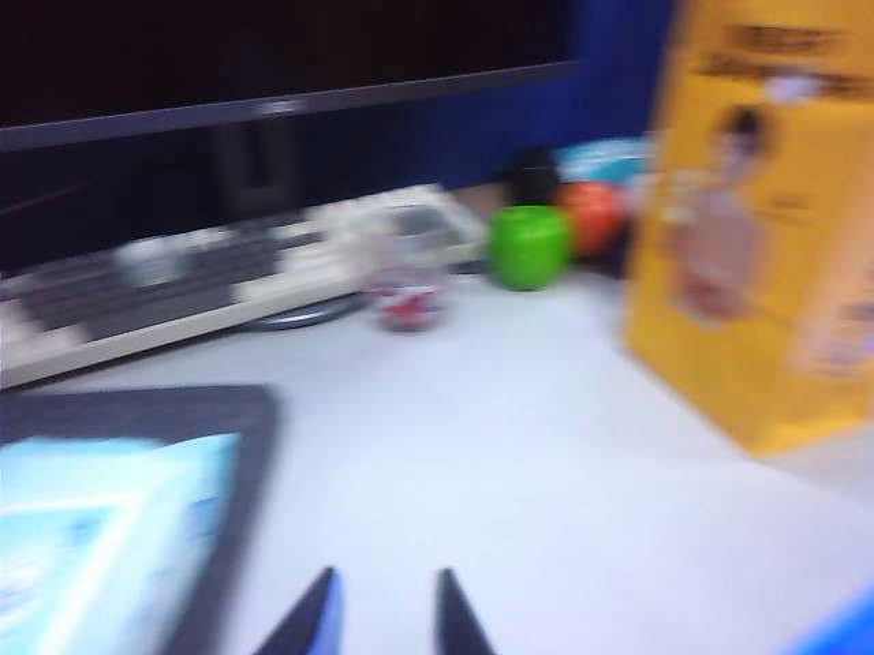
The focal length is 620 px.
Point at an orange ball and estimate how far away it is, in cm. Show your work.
Pixel: (590, 204)
Edge pixels: (589, 182), (589, 255)
Apparent size = 255 - 182 = 73 px
Actual size: about 7.2 cm
Distance from the camera = focal length * actual size / apparent size = 620 * 7.2 / 73 = 61.2 cm
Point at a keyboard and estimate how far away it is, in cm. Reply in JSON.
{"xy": [74, 313], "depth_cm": 49.1}
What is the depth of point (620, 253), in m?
0.615
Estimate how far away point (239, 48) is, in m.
0.473
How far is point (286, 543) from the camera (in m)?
0.331
